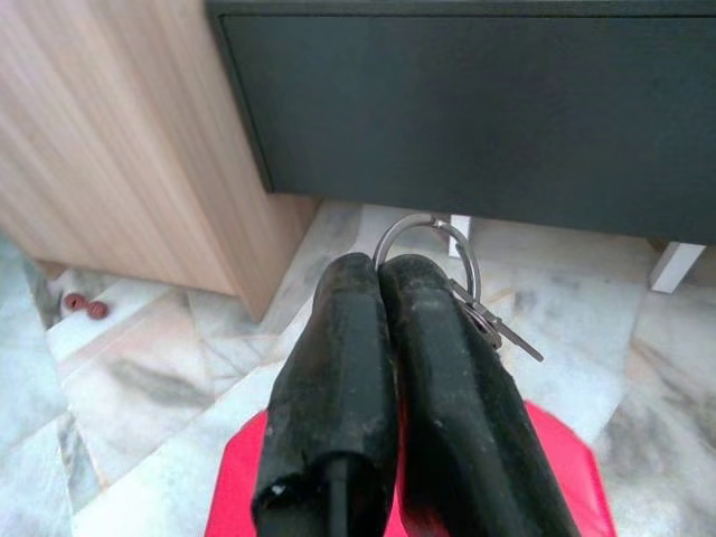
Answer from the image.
Operator: Please compare the spot at (x=48, y=96) and the spot at (x=241, y=233) and say which is nearer to the camera.
[A] the spot at (x=241, y=233) [B] the spot at (x=48, y=96)
Robot: B
Operator: Please compare the spot at (x=201, y=19) and the spot at (x=536, y=335) and say which is nearer to the camera.
[A] the spot at (x=201, y=19) [B] the spot at (x=536, y=335)
Robot: A
Operator: Please compare the spot at (x=519, y=267) and the spot at (x=192, y=521) and say which is nearer to the camera.
[A] the spot at (x=519, y=267) [B] the spot at (x=192, y=521)
Robot: B
